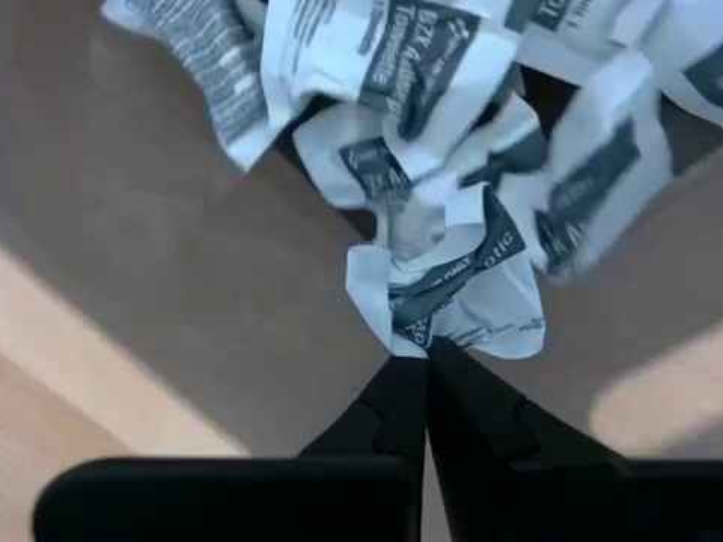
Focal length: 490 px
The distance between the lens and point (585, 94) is 107 millimeters.
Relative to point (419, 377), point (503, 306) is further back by 28 millimeters.
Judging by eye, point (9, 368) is 202 millimeters from the camera.
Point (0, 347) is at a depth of 198 millimeters.
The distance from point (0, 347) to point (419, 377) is 194 millimeters.
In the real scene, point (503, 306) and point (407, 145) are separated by 44 millimeters, point to point.
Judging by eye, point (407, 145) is 116 millimeters from the camera.
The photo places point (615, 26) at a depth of 106 millimeters.
